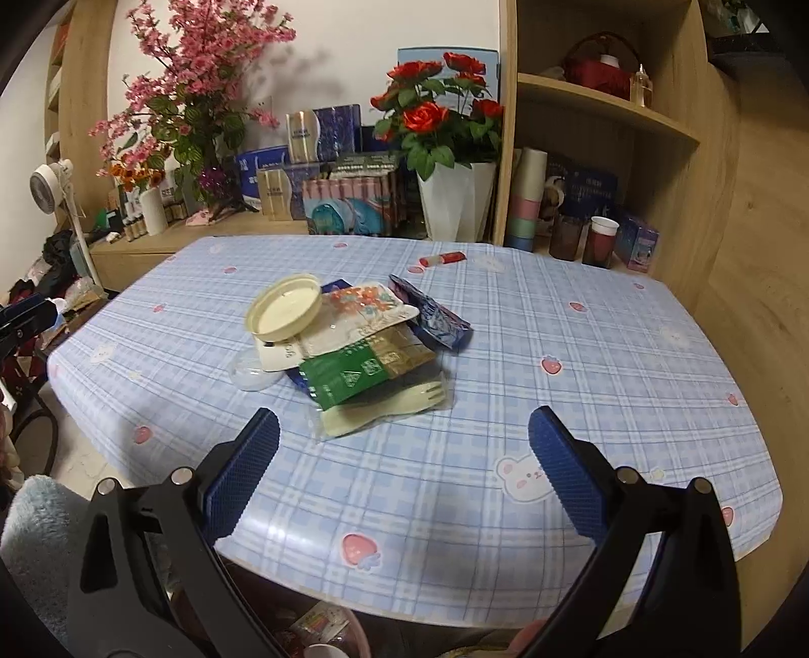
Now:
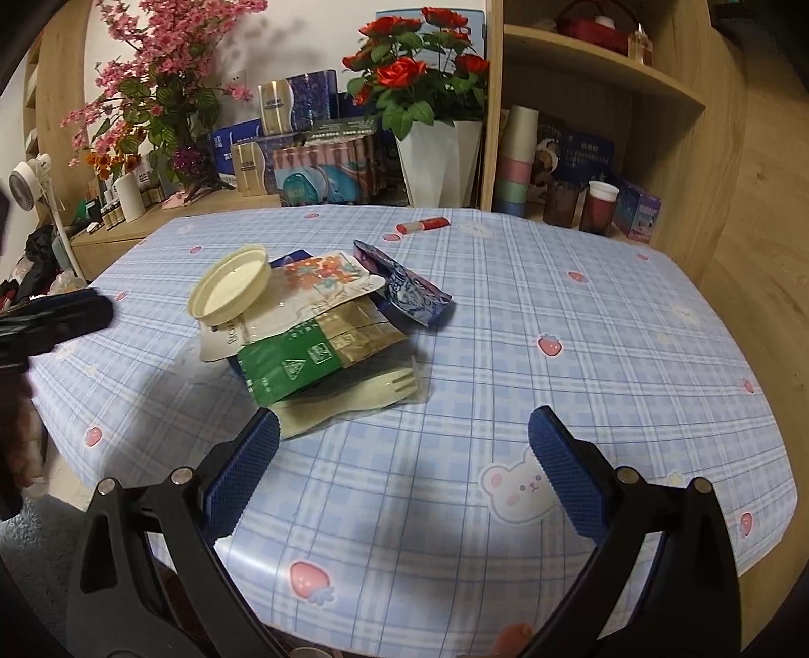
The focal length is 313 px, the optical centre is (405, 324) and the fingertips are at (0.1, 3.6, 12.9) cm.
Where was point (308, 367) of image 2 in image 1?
[363, 377]
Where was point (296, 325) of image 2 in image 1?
[348, 344]
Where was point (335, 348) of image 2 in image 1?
[383, 363]
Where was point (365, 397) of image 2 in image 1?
[403, 403]
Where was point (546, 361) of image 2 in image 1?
[548, 378]
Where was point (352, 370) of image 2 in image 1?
[392, 382]
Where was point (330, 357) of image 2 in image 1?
[380, 370]
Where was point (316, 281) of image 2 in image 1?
[359, 308]
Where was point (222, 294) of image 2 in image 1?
[277, 315]
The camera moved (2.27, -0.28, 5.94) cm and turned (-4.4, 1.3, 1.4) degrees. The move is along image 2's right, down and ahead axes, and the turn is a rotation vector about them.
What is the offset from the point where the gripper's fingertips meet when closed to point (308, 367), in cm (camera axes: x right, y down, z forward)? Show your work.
Same point in image 1: (363, 377)
Lens distortion: too large to triangulate
Estimated depth ≈ 19.2 cm
Right of the camera ≈ -6.2 cm
Down from the camera ≈ 2.7 cm
From the fingertips = (right, down, depth) − fingertips = (-6.2, 2.7, 19.2) − (0.1, 3.6, 12.9) = (-6.3, -0.9, 6.3) cm
Between the fingers? no
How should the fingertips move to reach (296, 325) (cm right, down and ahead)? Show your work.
Same point in image 1: (348, 344)
Lens distortion: too large to triangulate
Estimated depth ≈ 22.6 cm
Right of the camera ≈ -8.2 cm
Down from the camera ≈ 0.0 cm
From the fingertips = (right, down, depth) − fingertips = (-8.2, 0.0, 22.6) − (0.1, 3.6, 12.9) = (-8.3, -3.6, 9.7) cm
Between the fingers? no
